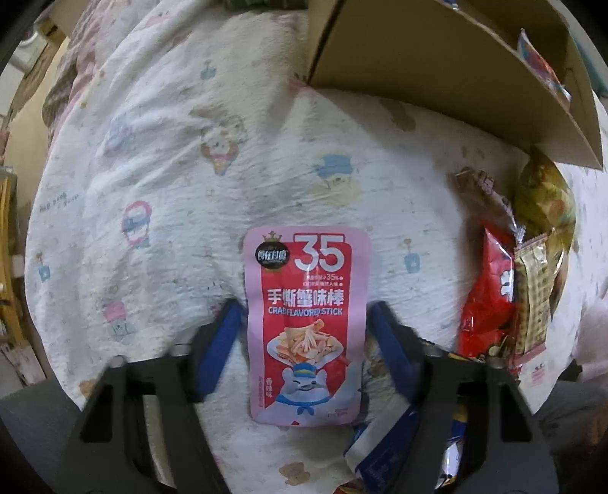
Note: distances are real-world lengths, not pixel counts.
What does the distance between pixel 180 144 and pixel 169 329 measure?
96 mm

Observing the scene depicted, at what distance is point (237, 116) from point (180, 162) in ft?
0.123

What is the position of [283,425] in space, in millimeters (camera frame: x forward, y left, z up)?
(102, 12, -102)

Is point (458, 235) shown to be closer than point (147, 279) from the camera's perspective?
No

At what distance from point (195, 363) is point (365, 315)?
0.081 metres

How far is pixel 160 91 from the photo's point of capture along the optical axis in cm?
9.7

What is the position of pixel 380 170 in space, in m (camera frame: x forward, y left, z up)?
(0.113, -0.039, 0.038)

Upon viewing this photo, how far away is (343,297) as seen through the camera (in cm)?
10.8

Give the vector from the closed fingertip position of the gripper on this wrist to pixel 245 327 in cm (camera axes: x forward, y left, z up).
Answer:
(-2.5, 2.9, -0.5)

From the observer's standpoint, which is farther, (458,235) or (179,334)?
(458,235)

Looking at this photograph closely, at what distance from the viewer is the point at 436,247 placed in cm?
11.7

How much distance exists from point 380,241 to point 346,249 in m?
0.018

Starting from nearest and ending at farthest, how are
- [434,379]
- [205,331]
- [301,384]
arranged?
[434,379] → [205,331] → [301,384]

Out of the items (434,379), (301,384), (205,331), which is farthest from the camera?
(301,384)

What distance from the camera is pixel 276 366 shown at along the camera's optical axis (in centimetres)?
10.4

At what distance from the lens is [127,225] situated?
99mm

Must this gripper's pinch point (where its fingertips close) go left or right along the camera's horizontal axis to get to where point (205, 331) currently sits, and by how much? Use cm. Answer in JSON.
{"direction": "left", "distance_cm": 4.0}

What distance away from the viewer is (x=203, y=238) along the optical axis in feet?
0.344

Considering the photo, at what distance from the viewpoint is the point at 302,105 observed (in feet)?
0.358

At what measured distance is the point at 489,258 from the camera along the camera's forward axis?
0.104 meters

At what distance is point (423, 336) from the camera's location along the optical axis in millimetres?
114

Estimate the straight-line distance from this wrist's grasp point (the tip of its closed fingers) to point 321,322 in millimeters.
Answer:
25

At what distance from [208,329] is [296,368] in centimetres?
4.8

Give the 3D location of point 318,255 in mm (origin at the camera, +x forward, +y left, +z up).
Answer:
(108, -6, -6)

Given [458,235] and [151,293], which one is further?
[458,235]

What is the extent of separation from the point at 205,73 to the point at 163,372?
148 millimetres

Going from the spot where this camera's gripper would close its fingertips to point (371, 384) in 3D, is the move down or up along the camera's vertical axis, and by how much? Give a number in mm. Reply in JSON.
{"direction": "down", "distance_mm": 44}
